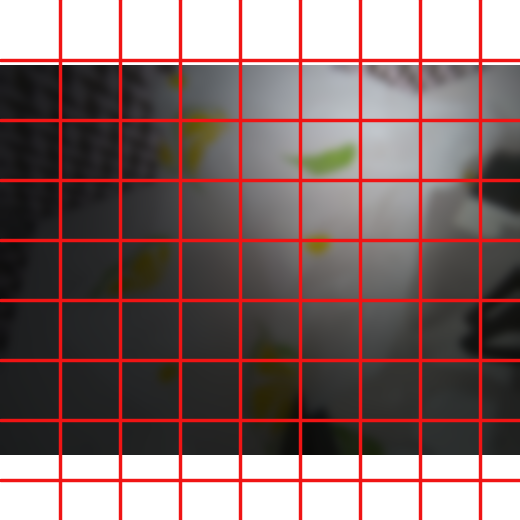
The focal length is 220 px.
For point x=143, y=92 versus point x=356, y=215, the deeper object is point x=143, y=92.
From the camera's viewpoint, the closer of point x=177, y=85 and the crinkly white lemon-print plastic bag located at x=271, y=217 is the crinkly white lemon-print plastic bag located at x=271, y=217.
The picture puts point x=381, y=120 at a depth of 15cm.
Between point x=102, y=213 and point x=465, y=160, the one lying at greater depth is point x=102, y=213.
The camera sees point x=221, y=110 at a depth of 15cm.
